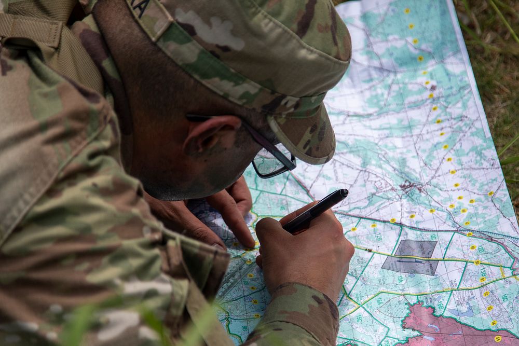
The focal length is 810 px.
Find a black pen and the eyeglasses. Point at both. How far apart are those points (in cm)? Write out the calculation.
Black pen: pixel (315, 211), depth ≈ 91.9 cm
Eyeglasses: pixel (265, 155), depth ≈ 92.2 cm
Gap in the image plane ≈ 8.4 cm
Depth gap = 92.2 - 91.9 = 0.3 cm
Total distance = sqrt(gap in the image plane^2 + depth gap^2) = sqrt(8.4^2 + 0.3^2) = 8.4 cm
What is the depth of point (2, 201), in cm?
67.6
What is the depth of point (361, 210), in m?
0.990
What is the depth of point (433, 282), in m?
0.916
